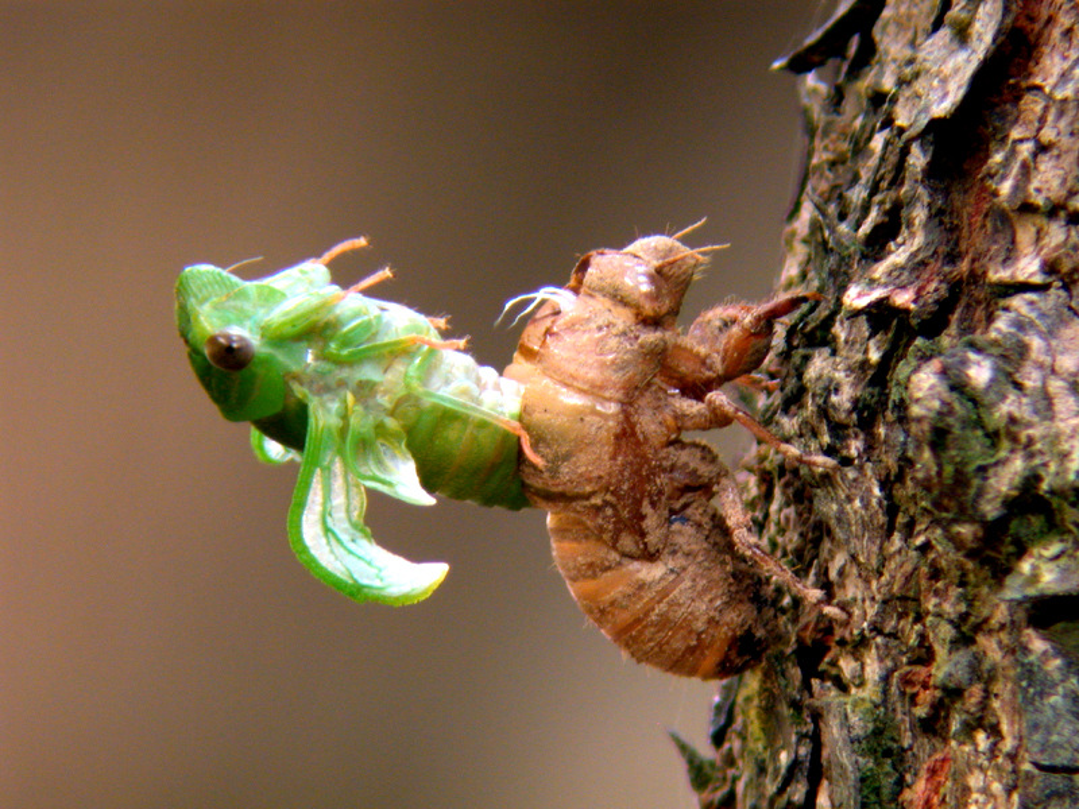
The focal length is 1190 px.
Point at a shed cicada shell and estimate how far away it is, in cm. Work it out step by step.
Location: (638, 459)
Endpoints: (610, 252), (695, 673)
Apparent span = sqrt((695 - 610)^2 + (673 - 252)^2) = 429 px
Physical span: about 2.8 cm
Distance = focal length * physical span / apparent span = 1190 * 2.8 / 429 = 7.8 cm
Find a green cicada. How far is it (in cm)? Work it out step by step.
Location: (352, 411)
Endpoints: (196, 266), (522, 506)
Apparent span = sqrt((522 - 196)^2 + (506 - 266)^2) = 405 px
Physical span: about 2.6 cm
Distance = focal length * physical span / apparent span = 1190 * 2.6 / 405 = 7.6 cm
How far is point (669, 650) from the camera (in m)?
0.078
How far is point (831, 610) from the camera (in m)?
0.070
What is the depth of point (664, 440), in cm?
7.9
